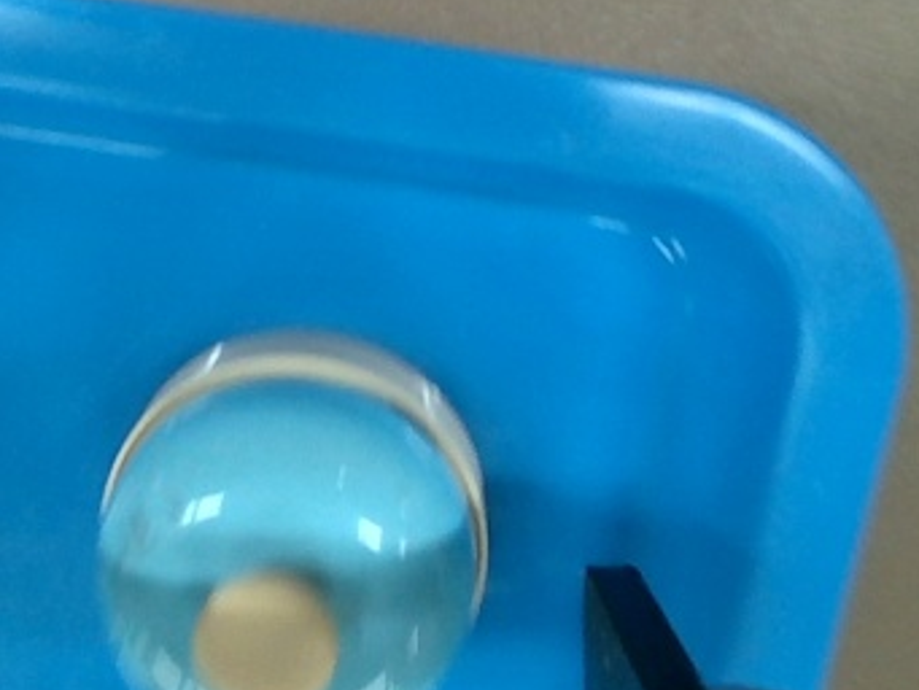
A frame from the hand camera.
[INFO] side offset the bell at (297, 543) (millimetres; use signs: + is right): 4
